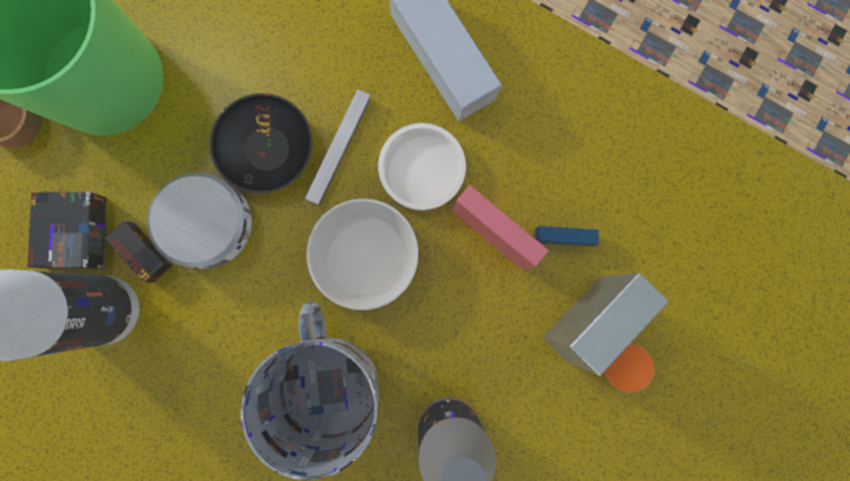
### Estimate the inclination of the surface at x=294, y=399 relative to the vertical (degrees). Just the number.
90

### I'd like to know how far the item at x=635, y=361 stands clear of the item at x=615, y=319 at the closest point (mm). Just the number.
17

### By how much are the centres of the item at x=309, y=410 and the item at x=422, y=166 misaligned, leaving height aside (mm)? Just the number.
220

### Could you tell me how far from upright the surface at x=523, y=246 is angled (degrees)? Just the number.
89

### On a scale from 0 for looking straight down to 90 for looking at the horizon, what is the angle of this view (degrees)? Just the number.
5

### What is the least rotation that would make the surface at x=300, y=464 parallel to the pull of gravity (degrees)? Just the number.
2

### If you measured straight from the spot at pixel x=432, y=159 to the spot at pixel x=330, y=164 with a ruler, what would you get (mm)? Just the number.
96

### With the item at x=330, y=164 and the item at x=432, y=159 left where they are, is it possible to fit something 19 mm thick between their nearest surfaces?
Yes.

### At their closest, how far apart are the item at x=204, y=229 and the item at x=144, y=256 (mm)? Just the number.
6

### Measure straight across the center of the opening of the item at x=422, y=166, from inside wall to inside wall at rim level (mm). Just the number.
72

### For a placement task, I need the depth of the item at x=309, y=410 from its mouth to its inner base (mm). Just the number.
111

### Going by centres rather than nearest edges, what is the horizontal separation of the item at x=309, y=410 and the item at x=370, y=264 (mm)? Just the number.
124

